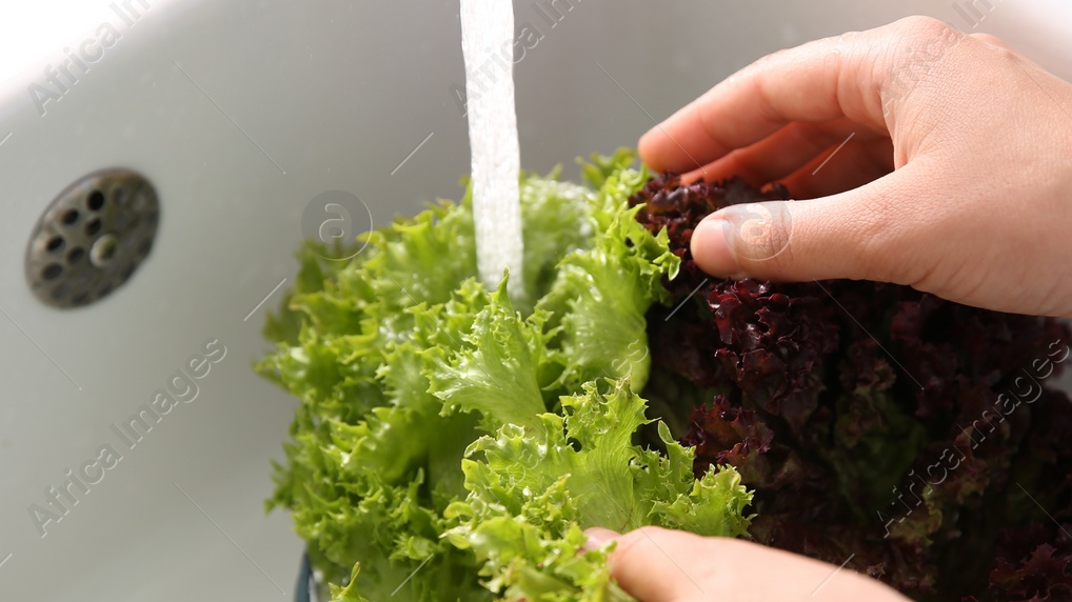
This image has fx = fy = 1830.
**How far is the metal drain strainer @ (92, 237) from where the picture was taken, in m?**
About 0.503 m from the camera.

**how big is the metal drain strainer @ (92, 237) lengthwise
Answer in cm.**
My estimate is 4.4 cm.

